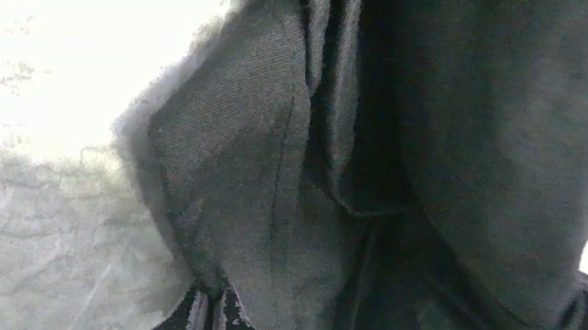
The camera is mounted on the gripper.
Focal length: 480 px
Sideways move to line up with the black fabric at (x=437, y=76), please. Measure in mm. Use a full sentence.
The side offset from the fingertips to the black fabric at (x=437, y=76) works out to 55 mm to the right.
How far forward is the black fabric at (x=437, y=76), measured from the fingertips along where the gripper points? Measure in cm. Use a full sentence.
Counting only the direction the gripper points, the black fabric at (x=437, y=76) is ahead of the jaw tips by 2.3 cm.
